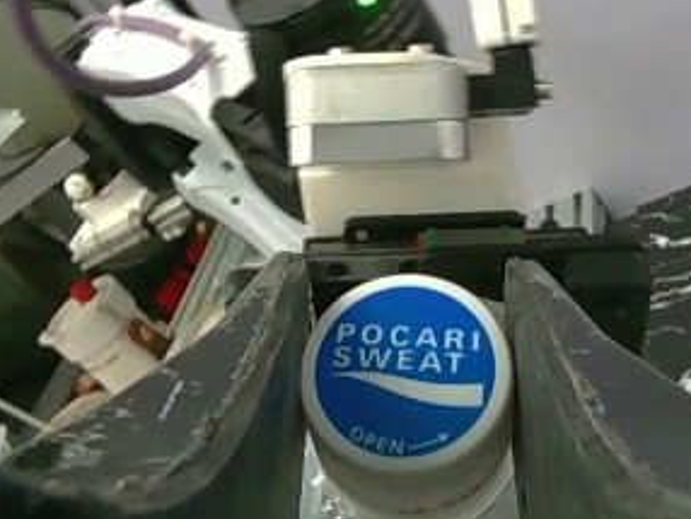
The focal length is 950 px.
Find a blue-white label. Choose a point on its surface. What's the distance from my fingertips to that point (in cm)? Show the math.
Where the fingertips would meet: at (416, 281), depth: about 14.9 cm
Blue-white label: at (404, 358), depth: about 12.3 cm
Forward = object depth - fingertip depth = 12.3 - 14.9 = -2.6 cm
Right of the fingertips: about -0.1 cm
Down from the fingertips: about 0.7 cm
Straight-line distance = sqrt(forward^2 + right^2 + down^2) = sqrt((-2.6)^2 + (-0.1)^2 + 0.7^2) = 2.7 cm
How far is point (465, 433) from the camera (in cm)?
11.9
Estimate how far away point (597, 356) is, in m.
0.099
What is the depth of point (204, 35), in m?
0.498
